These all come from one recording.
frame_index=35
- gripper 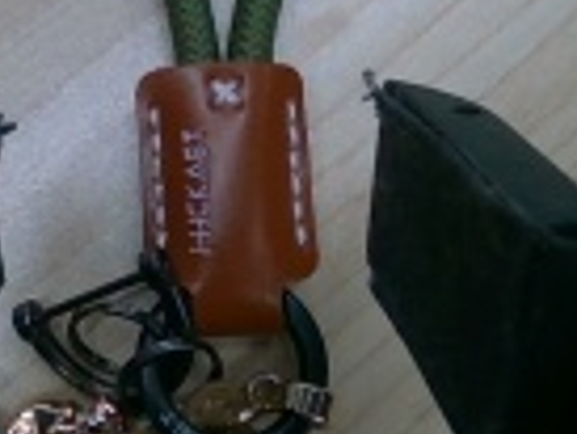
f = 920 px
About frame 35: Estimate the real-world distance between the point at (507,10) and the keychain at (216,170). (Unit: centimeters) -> 5.7
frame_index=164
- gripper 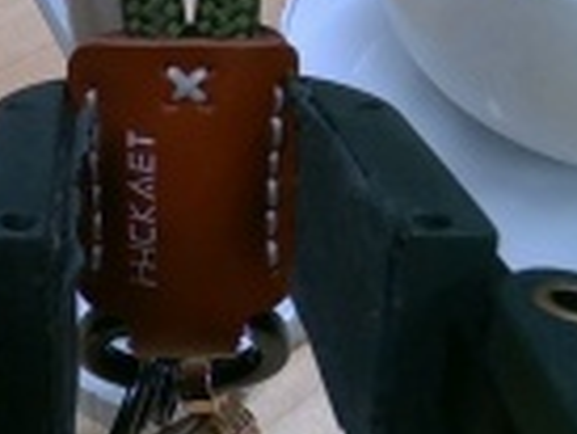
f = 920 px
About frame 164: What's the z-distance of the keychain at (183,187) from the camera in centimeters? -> 9.5
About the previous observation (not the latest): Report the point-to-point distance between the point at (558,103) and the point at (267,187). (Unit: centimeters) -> 5.2
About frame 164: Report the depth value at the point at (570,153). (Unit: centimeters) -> 24.2
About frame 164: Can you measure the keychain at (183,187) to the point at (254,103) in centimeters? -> 1.1
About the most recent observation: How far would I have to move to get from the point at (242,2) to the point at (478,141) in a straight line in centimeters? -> 18.8
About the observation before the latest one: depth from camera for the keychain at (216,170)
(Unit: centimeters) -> 13.5
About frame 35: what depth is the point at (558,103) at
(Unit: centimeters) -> 15.7
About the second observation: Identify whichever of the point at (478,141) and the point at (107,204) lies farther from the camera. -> point at (478,141)
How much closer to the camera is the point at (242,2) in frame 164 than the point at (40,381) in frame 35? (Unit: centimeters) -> 4.5
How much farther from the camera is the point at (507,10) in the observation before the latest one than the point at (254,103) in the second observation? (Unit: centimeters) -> 6.1
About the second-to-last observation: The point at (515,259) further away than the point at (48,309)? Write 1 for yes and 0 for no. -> 0
